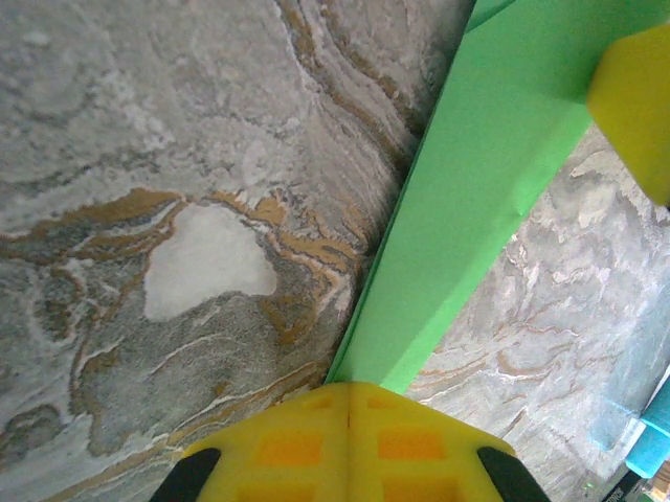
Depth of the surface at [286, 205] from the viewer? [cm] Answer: 6.8 cm
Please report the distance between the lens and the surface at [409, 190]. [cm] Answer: 8.1 cm
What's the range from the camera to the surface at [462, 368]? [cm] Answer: 12.3 cm
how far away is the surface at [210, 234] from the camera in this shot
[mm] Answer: 62 mm
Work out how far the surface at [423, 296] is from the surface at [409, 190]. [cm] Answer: 2.7 cm
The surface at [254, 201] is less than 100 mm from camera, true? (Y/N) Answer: Y
